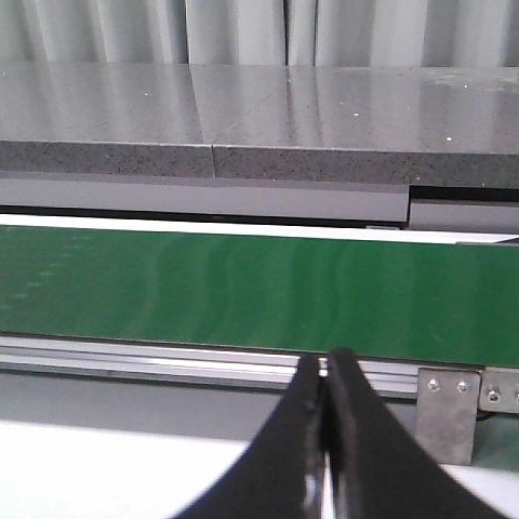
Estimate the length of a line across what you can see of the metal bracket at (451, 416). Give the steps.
Real size ≈ 3.3 cm
Edges: (416, 414), (475, 418)
Size in the image = √((475 − 416)² + (418 − 414)²) = 59 px
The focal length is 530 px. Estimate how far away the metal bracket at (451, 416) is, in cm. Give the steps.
Depth = focal length × real size ÷ size in the image = 530 × 3.3 ÷ 59 = 29.6 cm
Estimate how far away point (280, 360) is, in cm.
30.9
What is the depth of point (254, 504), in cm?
6.3
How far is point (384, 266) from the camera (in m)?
0.399
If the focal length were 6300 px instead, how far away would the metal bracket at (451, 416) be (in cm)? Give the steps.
Depth = focal length × real size ÷ size in the image = 6300 × 3.3 ÷ 59 = 352.4 cm
